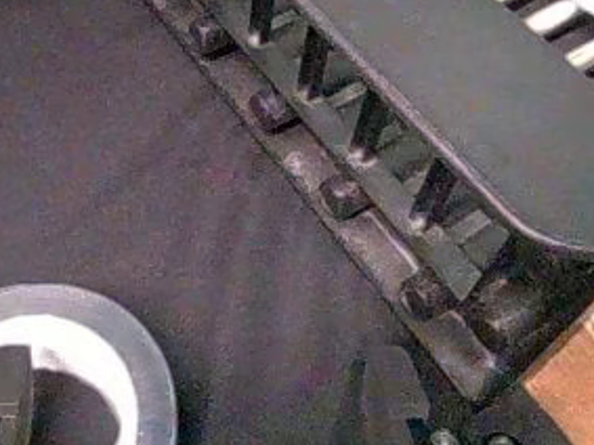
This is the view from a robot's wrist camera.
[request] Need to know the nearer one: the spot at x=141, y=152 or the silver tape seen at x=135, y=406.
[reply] Of the spot at x=141, y=152 and the silver tape seen at x=135, y=406, the one in front from the camera's view is the silver tape seen at x=135, y=406.
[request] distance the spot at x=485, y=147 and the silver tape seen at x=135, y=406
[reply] The estimated distance from the silver tape seen at x=135, y=406 to the spot at x=485, y=147 is 3.5 inches.
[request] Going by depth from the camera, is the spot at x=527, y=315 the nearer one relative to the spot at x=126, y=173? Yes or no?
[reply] yes
